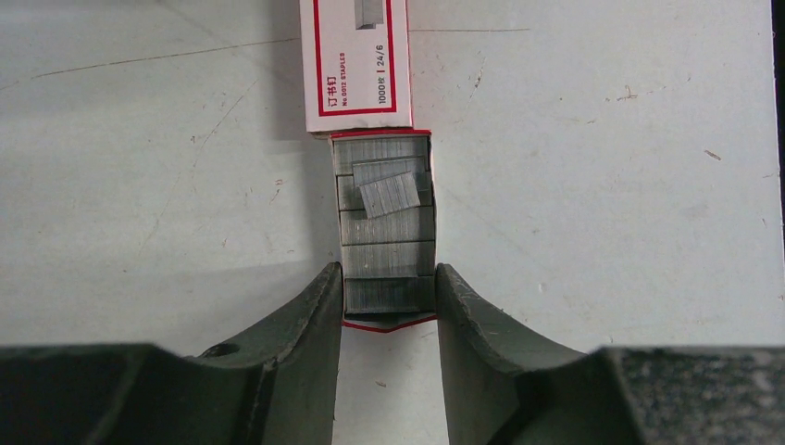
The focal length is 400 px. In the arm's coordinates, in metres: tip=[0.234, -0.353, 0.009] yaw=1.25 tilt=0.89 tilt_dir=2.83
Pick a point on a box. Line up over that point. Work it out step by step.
Box: at (353, 30)
Going straight down, the gripper lands at: (390, 271)
Gap right in the image ≈ -0.013 m
Gap up in the image ≈ 0.085 m
Image right, in the arm's axes = (cos(yaw), sin(yaw)) = (cos(1.25), sin(1.25)) = (0.315, 0.949)
Image up, in the arm's axes = (-sin(yaw), cos(yaw)) = (-0.949, 0.315)
Move = gap right × image right + gap up × image up = -0.013 × (0.315, 0.949) + 0.085 × (-0.949, 0.315) = (-0.085, 0.014) m
Goal = tip + move = (0.234, -0.353) + (-0.085, 0.014) = (0.149, -0.339) m
Distance to move = √((-0.085)² + 0.014²) = 0.086 m
Lined up before the move (within 0.02 m)? 0.086 ≥ 0.02, so no
